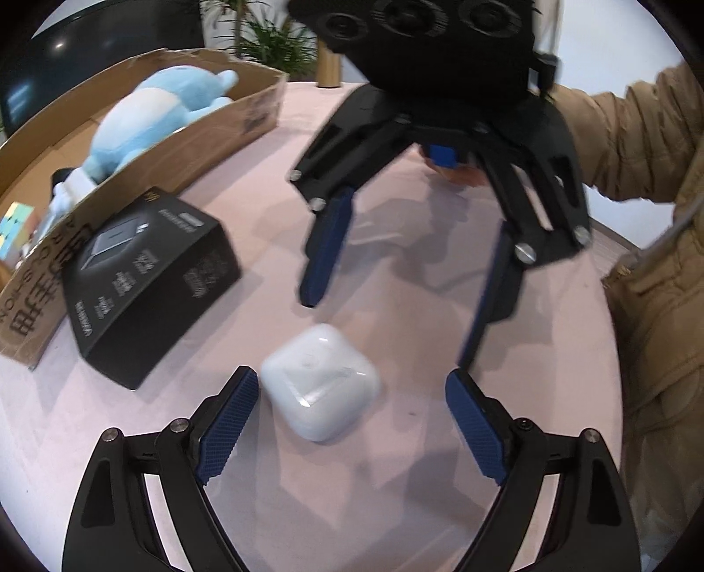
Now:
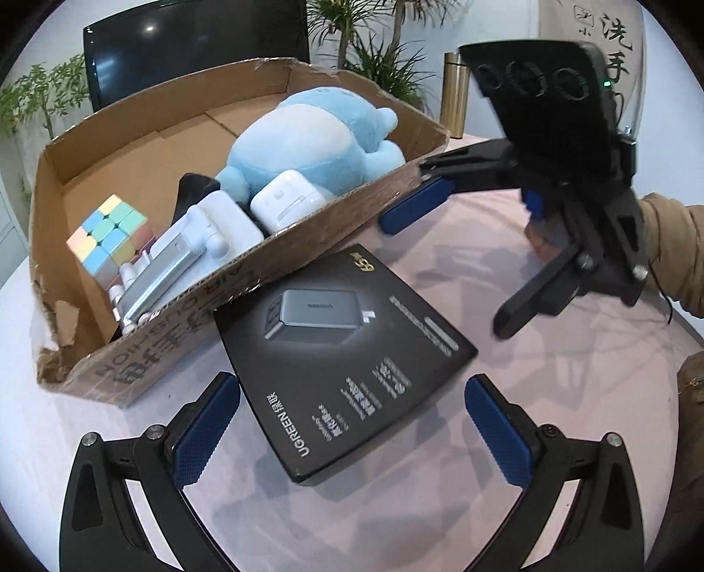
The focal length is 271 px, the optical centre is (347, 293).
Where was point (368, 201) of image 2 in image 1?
[187, 148]
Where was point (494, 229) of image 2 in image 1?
hidden
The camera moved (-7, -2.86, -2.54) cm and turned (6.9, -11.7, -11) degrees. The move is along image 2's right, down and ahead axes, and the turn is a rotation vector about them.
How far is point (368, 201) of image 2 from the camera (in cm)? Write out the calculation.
Same point in image 1: (187, 148)
Lens distortion: too large to triangulate
Estimated depth ~ 19.0 cm
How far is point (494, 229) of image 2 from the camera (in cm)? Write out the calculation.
Same point in image 1: hidden, so can't triangulate
Estimated depth ~ 27.5 cm
